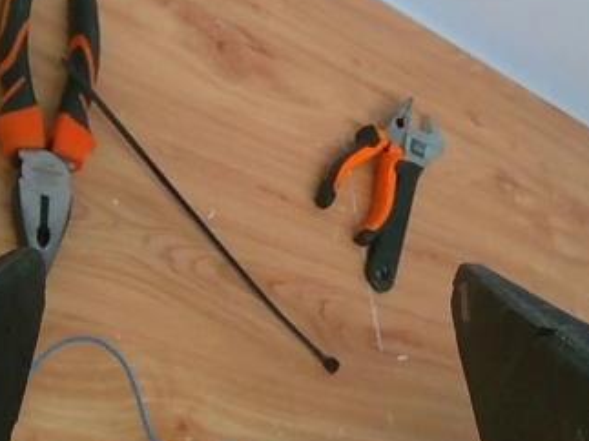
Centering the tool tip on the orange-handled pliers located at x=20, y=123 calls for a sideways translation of 4.8 inches to the left.
